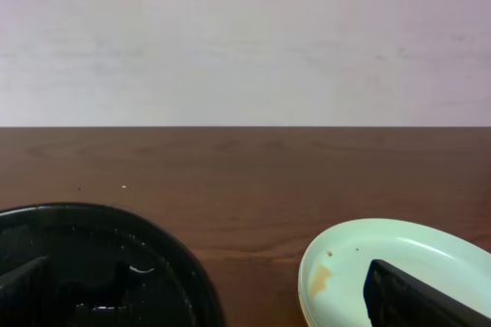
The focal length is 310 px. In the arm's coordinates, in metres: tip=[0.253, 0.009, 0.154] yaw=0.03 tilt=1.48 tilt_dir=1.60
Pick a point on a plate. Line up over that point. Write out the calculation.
Plate: pixel (435, 256)
Going straight down, the gripper lands: below the image
Offset right in the image ≈ 0.214 m
Offset up in the image ≈ 0.158 m
Image right, in the arm's axes = (cos(yaw), sin(yaw)) = (cos(0.03), sin(0.03)) = (1.000, 0.030)
Image up, in the arm's axes = (-sin(yaw), cos(yaw)) = (-0.030, 1.000)
Move = offset right × image right + offset up × image up = 0.214 × (1.000, 0.030) + 0.158 × (-0.030, 1.000) = (0.209, 0.164) m
Goal = tip + move = (0.253, 0.009) + (0.209, 0.164) = (0.462, 0.173) m
Distance to move = √(0.209² + 0.164²) = 0.266 m
Lined up before the move (within 0.02 m)? 0.266 ≥ 0.02, so no
